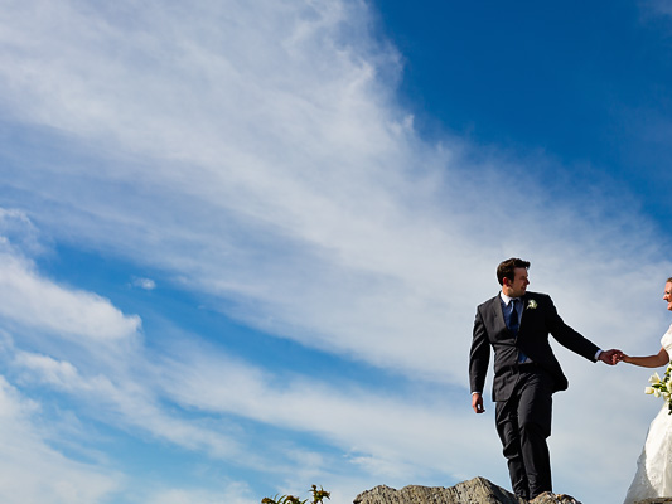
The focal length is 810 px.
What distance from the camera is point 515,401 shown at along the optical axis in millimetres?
11022

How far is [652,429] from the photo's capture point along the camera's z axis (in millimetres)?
11405

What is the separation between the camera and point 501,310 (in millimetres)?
11583

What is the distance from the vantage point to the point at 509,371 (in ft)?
36.7

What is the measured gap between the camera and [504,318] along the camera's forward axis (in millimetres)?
11506

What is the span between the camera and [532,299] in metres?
11.7

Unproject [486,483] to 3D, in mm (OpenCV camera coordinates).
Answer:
(1380, 2122, 7451)

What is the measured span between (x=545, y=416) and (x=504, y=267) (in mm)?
2281

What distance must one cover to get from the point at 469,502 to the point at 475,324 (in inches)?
197

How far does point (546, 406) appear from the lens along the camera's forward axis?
35.0ft

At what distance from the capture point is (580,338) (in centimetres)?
1200

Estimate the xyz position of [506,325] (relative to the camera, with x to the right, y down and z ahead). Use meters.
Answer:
(2.41, 1.05, 11.39)

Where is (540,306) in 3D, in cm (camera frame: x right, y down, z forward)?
(295, 79, 1157)

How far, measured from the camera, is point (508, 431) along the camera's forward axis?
10901 millimetres
